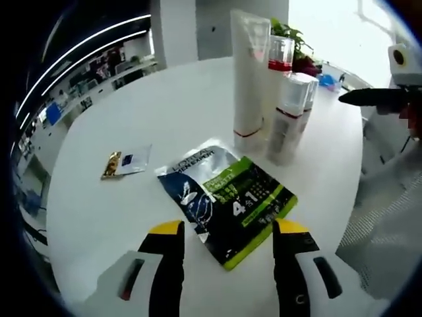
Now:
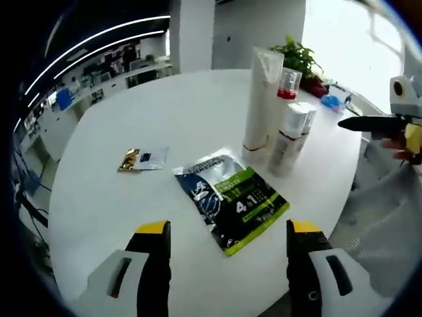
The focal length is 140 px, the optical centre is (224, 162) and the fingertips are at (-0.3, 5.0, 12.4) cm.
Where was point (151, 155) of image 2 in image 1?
[133, 157]
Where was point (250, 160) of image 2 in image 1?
[244, 149]
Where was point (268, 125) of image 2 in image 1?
[262, 104]
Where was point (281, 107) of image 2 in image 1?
[275, 80]
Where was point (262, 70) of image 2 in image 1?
[246, 36]
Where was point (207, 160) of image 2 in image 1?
[194, 153]
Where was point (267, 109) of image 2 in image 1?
[258, 86]
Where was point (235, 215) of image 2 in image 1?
[232, 219]
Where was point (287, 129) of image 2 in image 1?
[287, 105]
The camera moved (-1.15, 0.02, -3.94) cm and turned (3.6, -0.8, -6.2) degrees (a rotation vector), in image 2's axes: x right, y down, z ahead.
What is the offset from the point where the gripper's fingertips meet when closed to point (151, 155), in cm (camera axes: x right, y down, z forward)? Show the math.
In image 1: (133, 157)
Lens distortion: too large to triangulate
Depth by eye ≈ 25.4 cm
Right of the camera ≈ -14.6 cm
Down from the camera ≈ -1.4 cm
From the fingertips = (right, down, depth) − fingertips = (-14.6, -1.4, 25.4) − (-0.3, 5.0, 12.4) = (-14.3, -6.4, 13.0) cm
Between the fingers? no
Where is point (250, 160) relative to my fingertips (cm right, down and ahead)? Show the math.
In image 1: (244, 149)
Lens distortion: small
Without the rotation = (244, 149) rotated by (-3.6, 0.8, 6.2) degrees = (247, 160)
Shift in x = 247 − 250 = -3 px, too small to triangulate
Depth by eye ≈ 24.3 cm
Right of the camera = (x − centre x) × depth ÷ focal length = (250 − 224) × 24.3 ÷ 140 = 4.5 cm
Down from the camera = (y − centre y) × depth ÷ focal length = (160 − 162) × 24.3 ÷ 140 = -0.3 cm
From the fingertips = (right, down, depth) − fingertips = (4.5, -0.3, 24.3) − (-0.3, 5.0, 12.4) = (4.8, -5.3, 11.9) cm
Between the fingers? no
